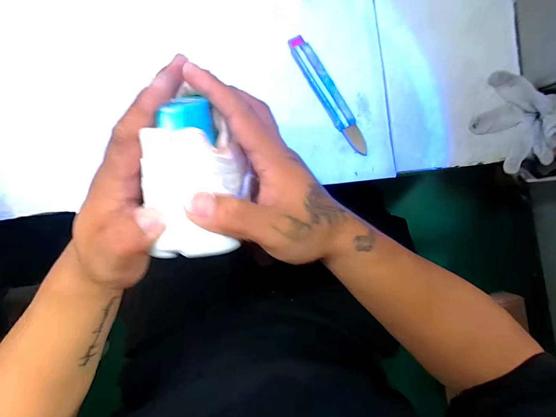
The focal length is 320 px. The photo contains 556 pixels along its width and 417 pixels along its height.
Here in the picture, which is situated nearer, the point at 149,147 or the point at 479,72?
the point at 149,147

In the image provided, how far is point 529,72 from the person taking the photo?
1.375ft

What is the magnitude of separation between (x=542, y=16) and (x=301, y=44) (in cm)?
30.8

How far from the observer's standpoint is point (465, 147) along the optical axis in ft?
1.402

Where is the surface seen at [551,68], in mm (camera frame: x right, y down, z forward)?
(338, -173, 394)

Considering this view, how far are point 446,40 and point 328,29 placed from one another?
15.9 cm

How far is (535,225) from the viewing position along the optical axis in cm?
111.1

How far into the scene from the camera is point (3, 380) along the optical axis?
0.835ft

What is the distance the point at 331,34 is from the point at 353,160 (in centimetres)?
16.2

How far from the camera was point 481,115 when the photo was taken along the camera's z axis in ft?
1.404

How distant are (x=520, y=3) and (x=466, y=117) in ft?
0.550

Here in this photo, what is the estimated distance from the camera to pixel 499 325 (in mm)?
280

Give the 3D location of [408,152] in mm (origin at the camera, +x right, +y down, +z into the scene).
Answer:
(170, -74, 419)

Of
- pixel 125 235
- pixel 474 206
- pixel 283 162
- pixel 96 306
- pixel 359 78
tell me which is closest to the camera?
pixel 125 235

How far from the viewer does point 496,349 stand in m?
0.274

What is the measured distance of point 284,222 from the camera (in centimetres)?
20.6

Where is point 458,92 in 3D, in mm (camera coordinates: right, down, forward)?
(240, -155, 425)

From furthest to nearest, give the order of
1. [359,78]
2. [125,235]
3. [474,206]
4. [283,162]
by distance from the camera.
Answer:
[474,206]
[359,78]
[283,162]
[125,235]

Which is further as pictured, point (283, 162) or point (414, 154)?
point (414, 154)

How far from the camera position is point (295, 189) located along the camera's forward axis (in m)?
0.221

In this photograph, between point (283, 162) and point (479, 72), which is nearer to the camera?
point (283, 162)

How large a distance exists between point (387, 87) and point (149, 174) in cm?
33.7

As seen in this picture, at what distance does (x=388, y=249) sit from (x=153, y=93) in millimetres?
204
